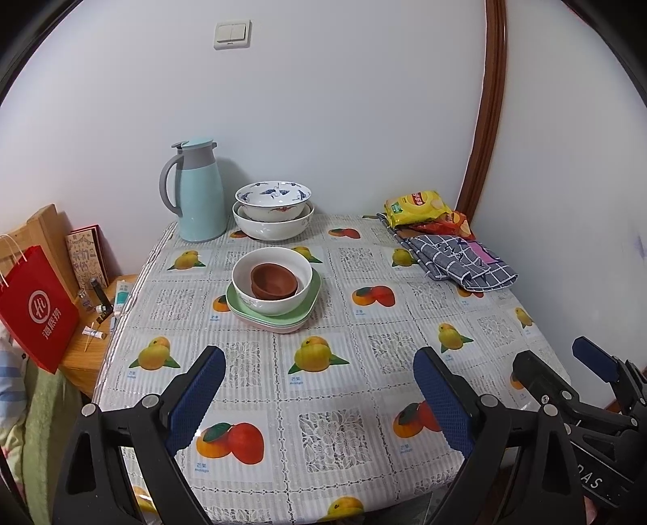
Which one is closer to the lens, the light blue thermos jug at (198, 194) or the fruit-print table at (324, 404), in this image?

the fruit-print table

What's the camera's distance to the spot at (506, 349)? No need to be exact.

365mm

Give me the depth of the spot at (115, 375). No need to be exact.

259mm

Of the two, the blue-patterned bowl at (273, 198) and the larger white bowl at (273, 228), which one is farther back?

the blue-patterned bowl

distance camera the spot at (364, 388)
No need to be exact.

308mm

